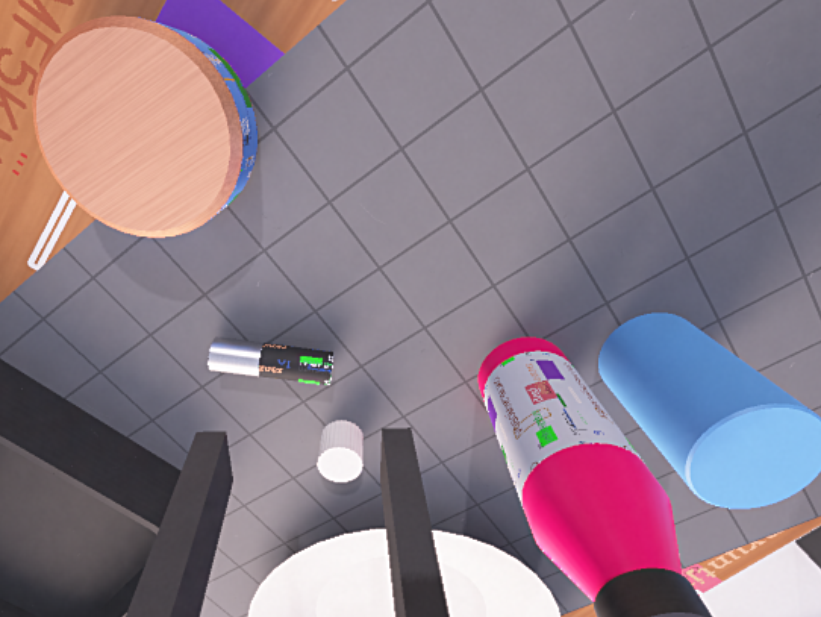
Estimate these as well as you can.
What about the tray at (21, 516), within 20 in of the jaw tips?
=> Yes.
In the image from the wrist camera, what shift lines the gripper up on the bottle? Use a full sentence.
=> 3.8 in to the right and 1.3 in down should do it.
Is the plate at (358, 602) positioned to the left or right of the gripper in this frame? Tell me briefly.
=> Right.
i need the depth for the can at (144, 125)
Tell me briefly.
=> 7.2 in.
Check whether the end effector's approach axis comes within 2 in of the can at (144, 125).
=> No.
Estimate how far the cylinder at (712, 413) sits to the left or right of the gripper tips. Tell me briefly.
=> 6.0 in to the right.
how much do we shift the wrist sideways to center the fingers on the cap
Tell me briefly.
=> Estimate: 0.4 in to the right.
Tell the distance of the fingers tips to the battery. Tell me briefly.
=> approx 4.4 in
